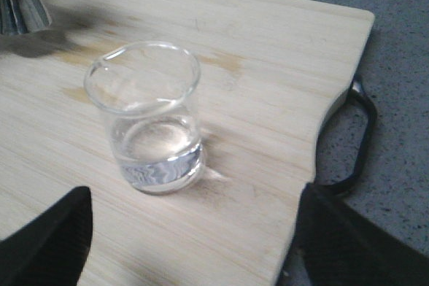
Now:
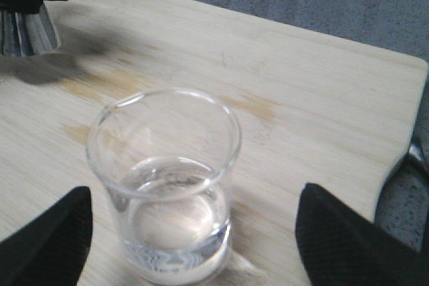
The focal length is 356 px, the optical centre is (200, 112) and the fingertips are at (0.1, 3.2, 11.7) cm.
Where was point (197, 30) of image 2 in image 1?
[172, 1]
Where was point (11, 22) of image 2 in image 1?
[7, 6]
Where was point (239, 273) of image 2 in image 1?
[211, 181]
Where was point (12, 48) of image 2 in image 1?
[10, 28]
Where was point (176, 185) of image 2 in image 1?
[159, 123]
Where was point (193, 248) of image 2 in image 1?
[173, 162]
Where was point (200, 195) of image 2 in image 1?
[178, 128]
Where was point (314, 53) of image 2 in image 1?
[276, 13]
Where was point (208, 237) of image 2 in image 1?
[183, 153]
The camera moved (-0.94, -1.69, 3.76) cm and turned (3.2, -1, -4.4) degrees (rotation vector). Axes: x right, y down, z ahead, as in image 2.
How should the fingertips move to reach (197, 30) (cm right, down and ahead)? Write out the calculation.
Same point in image 1: (172, 1)
Lens distortion: small, but the point shifts too little to triangulate reliably
Estimated depth: about 29.0 cm
Right of the camera = (x - centre x) * depth / focal length = (197 - 200) * 29.0 / 356 = -0.2 cm
Down from the camera = (y - centre y) * depth / focal length = (30 - 112) * 29.0 / 356 = -6.7 cm
From the fingertips = (right, down, depth) - fingertips = (-0.2, -6.7, 29.0) - (0.1, 3.2, 11.7) = (-0.3, -9.9, 17.3) cm
Between the fingers? no
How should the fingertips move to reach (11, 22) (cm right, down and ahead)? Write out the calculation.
Same point in image 1: (7, 6)
Lens distortion: small
With the camera's turn undone = (7, 6) rotated by (-3.2, 1, 4.4) degrees = (26, 14)
Parallax in x = 26 - 11 = 15 px
Pixels from centre = 26 - 200 = -174 px
Depth = (focal length * move right - pixels from centre * move ahead) / parallax = (356 * (-0.94) - (-174) * 3.76) / 15 = (-334.64 - (-654.24)) / 15 = 319.6 / 15 = 21.3 cm
Right of the camera = (x - centre x) * depth / focal length = (11 - 200) * 21.3 / 356 = -11.3 cm
Down from the camera = (y - centre y) * depth / focal length = (22 - 112) * 21.3 / 356 = -5.4 cm
From the fingertips = (right, down, depth) - fingertips = (-11.3, -5.4, 21.3) - (0.1, 3.2, 11.7) = (-11.4, -8.6, 9.6) cm
Between the fingers? no
